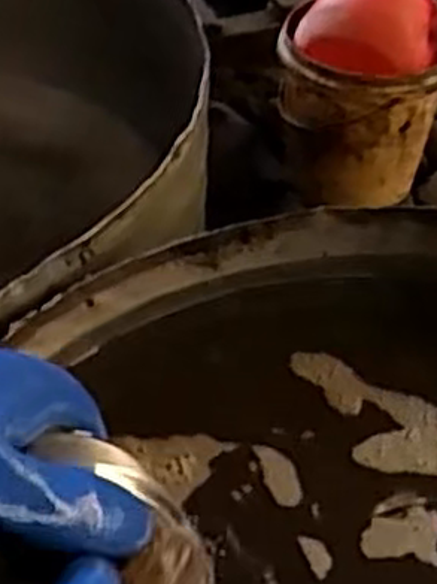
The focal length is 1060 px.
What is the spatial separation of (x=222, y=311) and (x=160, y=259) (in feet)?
0.229

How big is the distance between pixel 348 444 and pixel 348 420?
0.017 metres

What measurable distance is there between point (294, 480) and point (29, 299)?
17.2 cm

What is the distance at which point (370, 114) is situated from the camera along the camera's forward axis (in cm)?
103.0

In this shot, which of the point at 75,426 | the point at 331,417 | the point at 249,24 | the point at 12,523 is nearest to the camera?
the point at 12,523

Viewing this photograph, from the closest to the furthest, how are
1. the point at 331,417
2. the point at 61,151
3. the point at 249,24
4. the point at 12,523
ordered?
the point at 12,523 < the point at 331,417 < the point at 61,151 < the point at 249,24

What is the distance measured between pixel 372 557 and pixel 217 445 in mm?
101

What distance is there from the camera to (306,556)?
527mm

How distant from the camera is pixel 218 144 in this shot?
121.2 centimetres

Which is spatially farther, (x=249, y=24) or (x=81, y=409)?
(x=249, y=24)

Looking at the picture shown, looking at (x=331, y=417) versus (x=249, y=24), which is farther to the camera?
(x=249, y=24)

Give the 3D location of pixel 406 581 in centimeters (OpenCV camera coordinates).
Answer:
(9.0, 13.9, 51.7)

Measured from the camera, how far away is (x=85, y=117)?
3.208 ft

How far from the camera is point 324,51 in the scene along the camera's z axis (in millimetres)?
1028

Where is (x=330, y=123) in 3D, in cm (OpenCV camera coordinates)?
(11.2, -16.9, 106.2)

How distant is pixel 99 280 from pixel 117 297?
0.073 ft

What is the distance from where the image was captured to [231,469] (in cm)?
56.1

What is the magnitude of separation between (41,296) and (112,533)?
0.217m

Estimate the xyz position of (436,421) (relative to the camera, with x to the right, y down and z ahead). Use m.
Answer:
(0.118, 0.070, 0.583)

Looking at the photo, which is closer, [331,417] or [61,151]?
[331,417]

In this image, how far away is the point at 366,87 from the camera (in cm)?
100.3

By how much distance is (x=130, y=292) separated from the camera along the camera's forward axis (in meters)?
0.611

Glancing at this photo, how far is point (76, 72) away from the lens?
103.3cm
